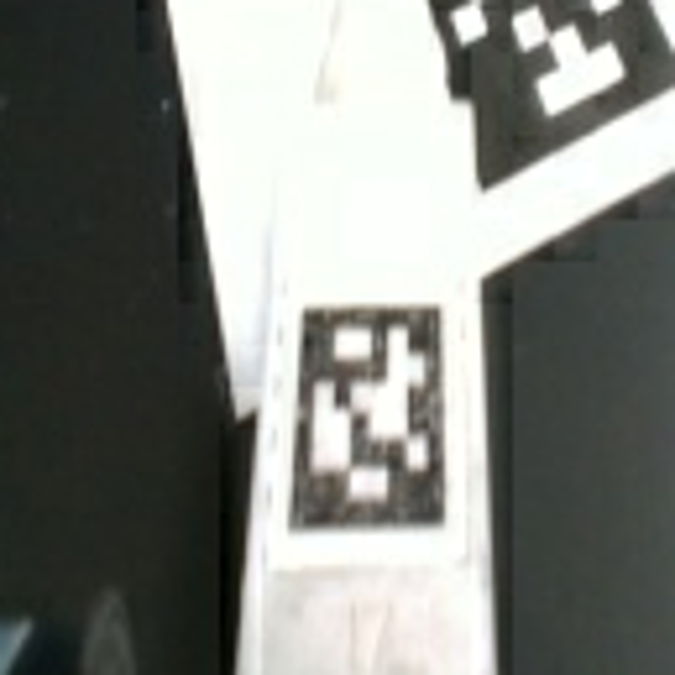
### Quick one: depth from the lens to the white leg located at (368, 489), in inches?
I'd say 4.1 in.

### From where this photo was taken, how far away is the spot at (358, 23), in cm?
Around 17.8 cm.

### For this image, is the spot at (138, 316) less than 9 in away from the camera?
yes

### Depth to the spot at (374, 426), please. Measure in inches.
The camera is 4.3 in from the spot at (374, 426).

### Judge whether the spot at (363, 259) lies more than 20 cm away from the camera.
no

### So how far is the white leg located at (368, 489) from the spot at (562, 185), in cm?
7.3 cm

